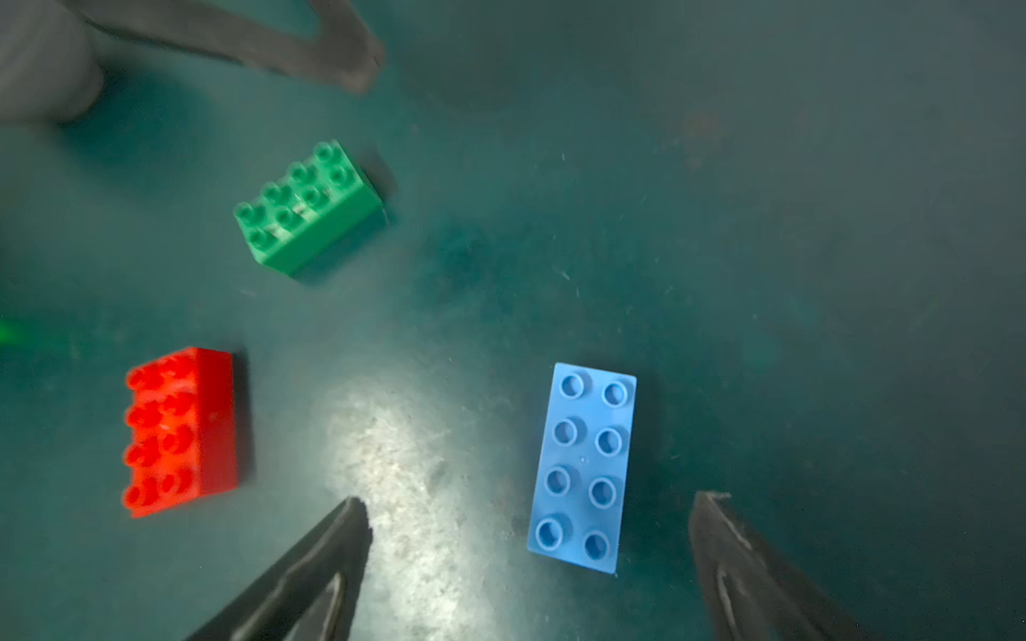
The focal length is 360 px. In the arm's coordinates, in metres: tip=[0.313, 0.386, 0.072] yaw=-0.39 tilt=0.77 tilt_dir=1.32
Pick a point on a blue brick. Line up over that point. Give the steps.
Blue brick: pixel (583, 466)
Going straight down, the gripper lands at: (531, 497)
Error right in the picture ≈ 0.020 m
Error up in the picture ≈ 0.010 m
Picture right, in the arm's axes = (cos(yaw), sin(yaw)) = (cos(-0.39), sin(-0.39)) = (0.925, -0.380)
Picture up, in the arm's axes = (-sin(yaw), cos(yaw)) = (0.380, 0.925)
Move = error right × picture right + error up × picture up = 0.020 × (0.925, -0.380) + 0.010 × (0.380, 0.925) = (0.022, 0.002) m
Target = tip + move = (0.313, 0.386) + (0.022, 0.002) = (0.335, 0.388) m
Length of the move = √(0.022² + 0.002²) = 0.022 m
Lined up before moving (within 0.02 m)? 0.022 ≥ 0.02, so no
